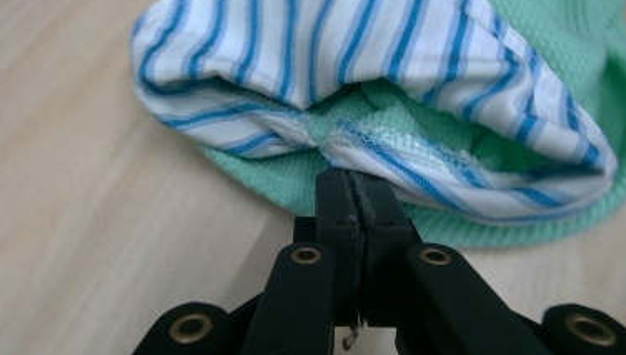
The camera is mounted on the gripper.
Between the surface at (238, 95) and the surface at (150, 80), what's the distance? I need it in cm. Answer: Around 2.2 cm.
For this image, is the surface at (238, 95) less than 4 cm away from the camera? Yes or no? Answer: No.
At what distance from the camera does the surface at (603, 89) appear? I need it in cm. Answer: Around 13.0 cm.
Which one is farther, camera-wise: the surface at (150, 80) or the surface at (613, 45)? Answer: The surface at (613, 45).
